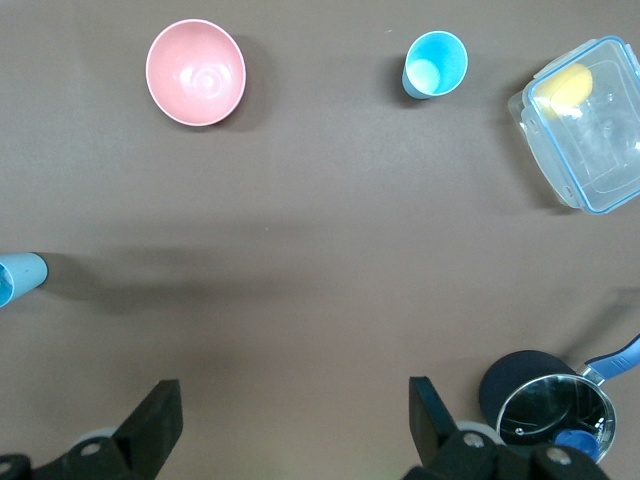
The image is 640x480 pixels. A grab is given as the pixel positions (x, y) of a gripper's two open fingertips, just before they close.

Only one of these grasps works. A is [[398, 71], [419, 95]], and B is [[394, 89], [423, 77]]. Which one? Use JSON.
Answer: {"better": "B", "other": "finger_hits_object"}

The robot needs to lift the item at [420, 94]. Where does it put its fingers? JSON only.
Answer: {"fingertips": [[404, 96], [419, 81]]}

